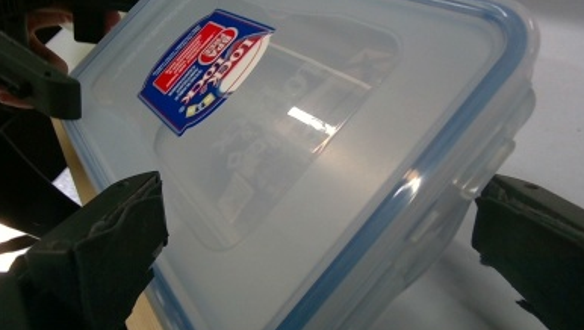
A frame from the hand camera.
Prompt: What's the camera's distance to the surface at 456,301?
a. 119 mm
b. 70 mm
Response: a. 119 mm

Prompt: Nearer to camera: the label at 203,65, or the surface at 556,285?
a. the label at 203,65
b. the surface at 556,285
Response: b. the surface at 556,285

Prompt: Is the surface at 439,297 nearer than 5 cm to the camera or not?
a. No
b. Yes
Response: a. No

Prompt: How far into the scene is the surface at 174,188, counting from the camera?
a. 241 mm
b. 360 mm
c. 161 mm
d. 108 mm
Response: d. 108 mm

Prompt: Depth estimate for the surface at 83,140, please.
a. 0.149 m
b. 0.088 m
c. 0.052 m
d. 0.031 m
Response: a. 0.149 m

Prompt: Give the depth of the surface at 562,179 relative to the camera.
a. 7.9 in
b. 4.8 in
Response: b. 4.8 in

